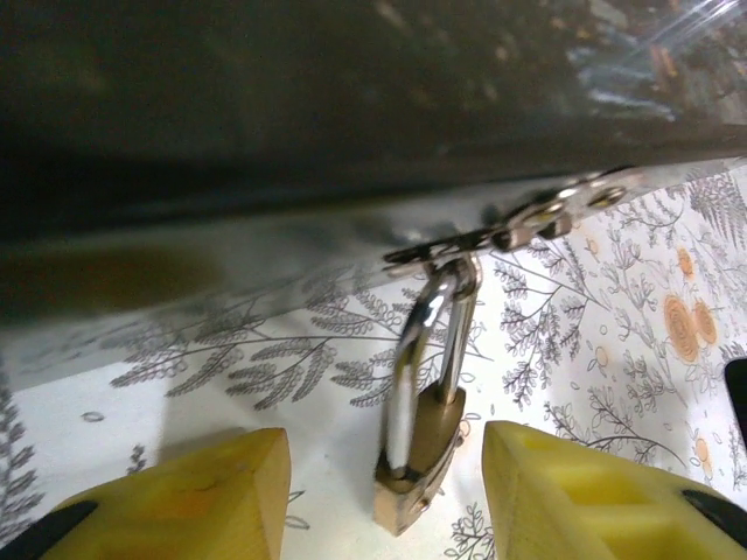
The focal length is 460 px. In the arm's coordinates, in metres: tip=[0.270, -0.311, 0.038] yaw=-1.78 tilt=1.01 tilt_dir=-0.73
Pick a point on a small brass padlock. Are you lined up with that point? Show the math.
Small brass padlock: at (413, 473)
Spot straight below the gripper: (329, 449)
Offset right in the picture ≈ 0.006 m
Offset up in the picture ≈ -0.005 m
Picture right, in the arm's axes = (cos(yaw), sin(yaw)) = (cos(-1.78), sin(-1.78)) = (-0.208, -0.978)
Picture up, in the arm's axes = (-sin(yaw), cos(yaw)) = (0.978, -0.208)
Move = offset right × picture right + offset up × picture up = 0.006 × (-0.208, -0.978) + (-0.005) × (0.978, -0.208) = (-0.006, -0.005) m
Goal = tip + move = (0.270, -0.311) + (-0.006, -0.005) = (0.264, -0.316) m
Distance to move = √((-0.006)² + (-0.005)²) = 0.008 m
Lined up (within 0.02 m)? 0.008 < 0.02, so yes
